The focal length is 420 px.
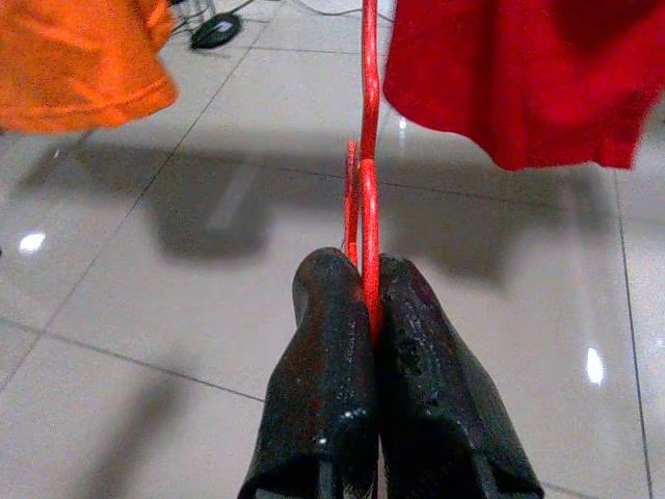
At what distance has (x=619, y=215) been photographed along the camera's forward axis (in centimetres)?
86.9

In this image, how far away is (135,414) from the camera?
738 millimetres

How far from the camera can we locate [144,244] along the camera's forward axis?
3.147ft

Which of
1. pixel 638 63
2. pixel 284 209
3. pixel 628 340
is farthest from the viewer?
pixel 284 209

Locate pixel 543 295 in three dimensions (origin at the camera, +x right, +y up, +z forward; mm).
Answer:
(402, -103, 783)

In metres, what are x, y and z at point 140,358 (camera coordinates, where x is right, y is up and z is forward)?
(-0.366, -0.224, 0.798)

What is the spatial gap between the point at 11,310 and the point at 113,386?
0.336 meters

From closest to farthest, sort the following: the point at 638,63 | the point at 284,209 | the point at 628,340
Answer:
the point at 638,63 < the point at 628,340 < the point at 284,209

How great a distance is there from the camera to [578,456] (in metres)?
0.621

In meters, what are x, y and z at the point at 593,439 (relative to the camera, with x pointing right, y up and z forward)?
(0.402, -0.303, 0.632)

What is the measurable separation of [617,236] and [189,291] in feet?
2.910

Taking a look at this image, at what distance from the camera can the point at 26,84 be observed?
362mm

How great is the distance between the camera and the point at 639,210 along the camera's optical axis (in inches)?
34.32

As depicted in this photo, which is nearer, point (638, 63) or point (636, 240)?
point (638, 63)

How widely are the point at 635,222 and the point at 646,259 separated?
3.56 inches

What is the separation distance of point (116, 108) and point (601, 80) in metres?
0.399

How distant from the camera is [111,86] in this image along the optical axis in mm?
364

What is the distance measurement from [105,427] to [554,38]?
848mm

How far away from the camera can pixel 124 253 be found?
3.125 ft

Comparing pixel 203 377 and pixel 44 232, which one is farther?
pixel 44 232

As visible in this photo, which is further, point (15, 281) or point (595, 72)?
point (15, 281)

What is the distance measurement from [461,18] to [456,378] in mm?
309

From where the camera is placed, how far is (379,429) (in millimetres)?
65
